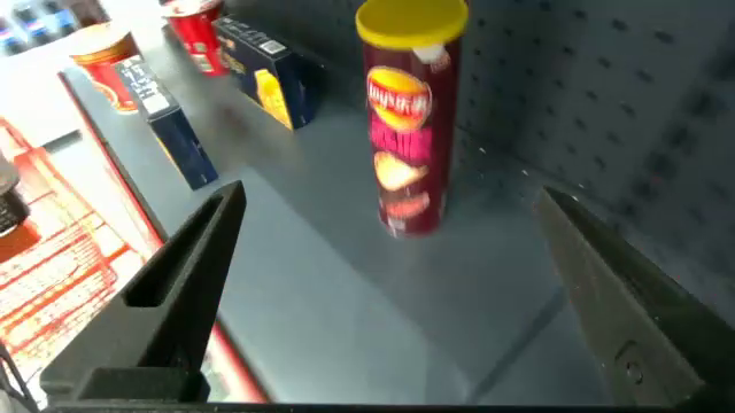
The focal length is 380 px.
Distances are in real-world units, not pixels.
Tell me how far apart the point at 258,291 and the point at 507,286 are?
0.772ft

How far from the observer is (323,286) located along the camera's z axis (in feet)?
1.193

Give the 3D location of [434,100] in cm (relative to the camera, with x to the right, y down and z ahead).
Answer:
(4.8, -7.7, 26.9)

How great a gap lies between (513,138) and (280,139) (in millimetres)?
298

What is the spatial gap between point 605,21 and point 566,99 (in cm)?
6.5

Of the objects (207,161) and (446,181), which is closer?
(446,181)

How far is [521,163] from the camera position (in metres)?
0.383

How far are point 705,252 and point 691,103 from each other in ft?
0.429

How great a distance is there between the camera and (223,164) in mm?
488

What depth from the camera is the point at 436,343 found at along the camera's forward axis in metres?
0.320

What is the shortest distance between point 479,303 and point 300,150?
0.957 feet

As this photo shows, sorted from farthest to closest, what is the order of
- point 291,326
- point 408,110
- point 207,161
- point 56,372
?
point 207,161, point 291,326, point 408,110, point 56,372

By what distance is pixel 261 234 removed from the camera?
0.412m

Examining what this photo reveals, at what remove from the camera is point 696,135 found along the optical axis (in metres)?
0.262

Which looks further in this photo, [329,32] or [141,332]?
[329,32]

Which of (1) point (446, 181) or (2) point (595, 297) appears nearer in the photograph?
(2) point (595, 297)

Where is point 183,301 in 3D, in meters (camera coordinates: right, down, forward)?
(-0.039, 0.020, 0.079)

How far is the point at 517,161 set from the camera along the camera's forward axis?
385 mm

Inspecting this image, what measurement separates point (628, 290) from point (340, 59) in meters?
0.490

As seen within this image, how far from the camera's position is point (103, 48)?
0.499 m

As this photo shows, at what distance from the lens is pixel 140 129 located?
1.865ft

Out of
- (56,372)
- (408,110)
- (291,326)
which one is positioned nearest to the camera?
(56,372)

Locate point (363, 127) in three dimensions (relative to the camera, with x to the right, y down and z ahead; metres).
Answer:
(-0.005, -0.107, 0.506)
